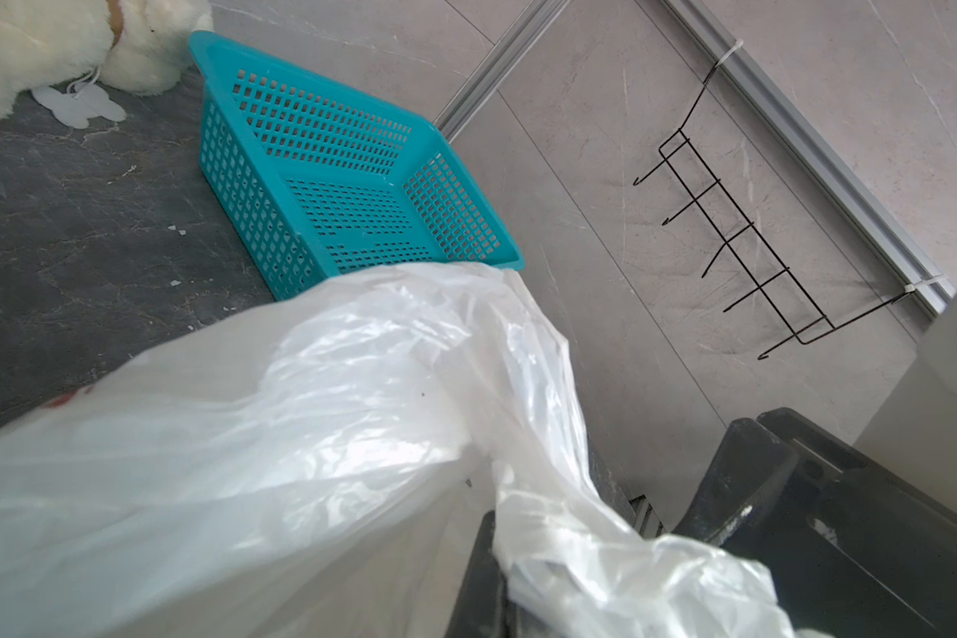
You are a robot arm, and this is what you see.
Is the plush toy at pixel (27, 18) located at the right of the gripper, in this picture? No
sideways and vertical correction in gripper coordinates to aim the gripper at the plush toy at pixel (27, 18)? 0.328 m to the left; 0.123 m up
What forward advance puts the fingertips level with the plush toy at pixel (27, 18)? 0.270 m
